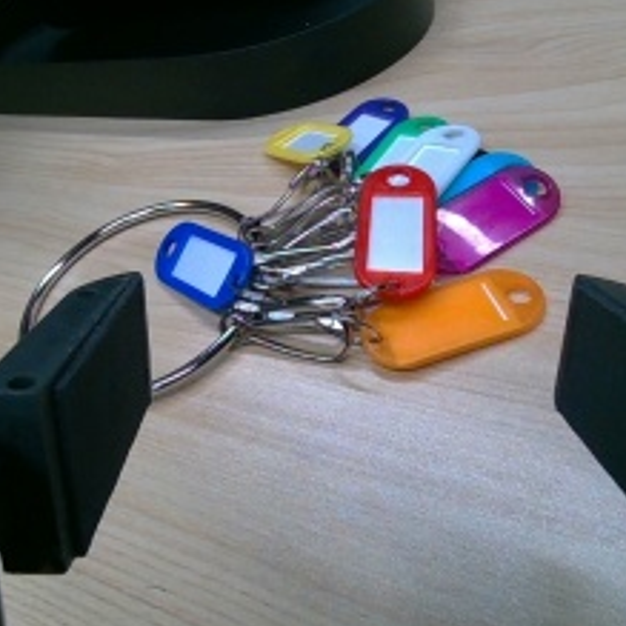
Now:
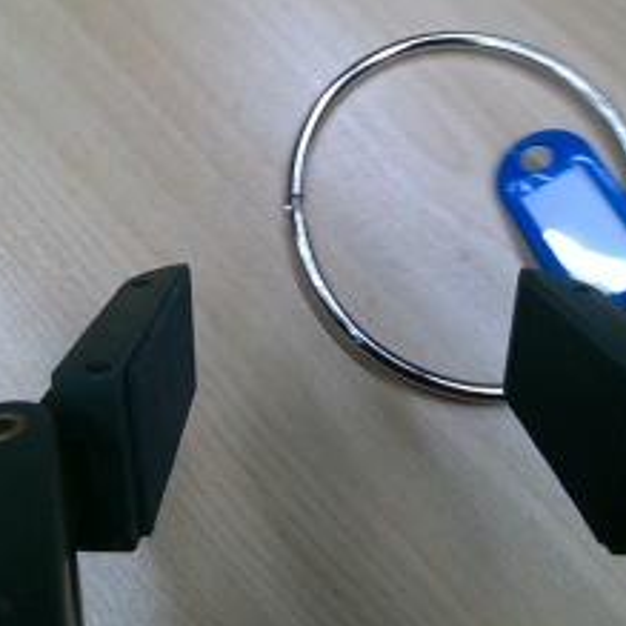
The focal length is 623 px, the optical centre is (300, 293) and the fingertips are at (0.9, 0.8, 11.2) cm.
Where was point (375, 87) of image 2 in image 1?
[77, 270]
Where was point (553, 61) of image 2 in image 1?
[175, 203]
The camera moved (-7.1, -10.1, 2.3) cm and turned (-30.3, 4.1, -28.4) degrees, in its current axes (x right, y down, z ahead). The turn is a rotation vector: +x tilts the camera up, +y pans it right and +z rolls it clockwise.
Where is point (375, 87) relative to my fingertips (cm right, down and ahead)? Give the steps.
Same point in image 1: (77, 270)
Lens distortion: small
Corrected for the turn = (77, 270) rotated by (30.3, -4.1, 28.4) degrees = (110, -254)
Shift in y = -254 - 87 = -341 px
Pixels from centre = -254 - 293 = -547 px
Depth = (focal length * move down - pixels from centre * move ahead) / shift = (623 * (-10.1) - (-547) * 2.3) / (-341) = (-6292.3 - (-1258.1)) / (-341) = -5034.2 / (-341) = 14.8 cm
Right of the camera = (x - centre x) * depth / focal length = (375 - 300) * 14.8 / 623 = 1.8 cm
Down from the camera = (y - centre y) * depth / focal length = (87 - 293) * 14.8 / 623 = -4.9 cm
Offset = (right, down, depth) - fingertips = (1.8, -4.9, 14.8) - (0.9, 0.8, 11.2) = (0.9, -5.7, 3.6) cm
Between the fingers? no
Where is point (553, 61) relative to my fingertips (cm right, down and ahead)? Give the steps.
Same point in image 1: (175, 203)
Lens distortion: small
Corrected for the turn = (175, 203) rotated by (30.3, -4.1, 28.4) degrees = (260, -279)
Shift in y = -279 - 61 = -340 px
Pixels from centre = -279 - 293 = -572 px
Depth = (focal length * move down - pixels from centre * move ahead) / shift = (623 * (-10.1) - (-572) * 2.3) / (-340) = (-6292.3 - (-1315.6)) / (-340) = -4976.7 / (-340) = 14.6 cm
Right of the camera = (x - centre x) * depth / focal length = (553 - 300) * 14.6 / 623 = 5.9 cm
Down from the camera = (y - centre y) * depth / focal length = (61 - 293) * 14.6 / 623 = -5.4 cm
Offset = (right, down, depth) - fingertips = (5.9, -5.4, 14.6) - (0.9, 0.8, 11.2) = (5.0, -6.2, 3.4) cm
Between the fingers? no
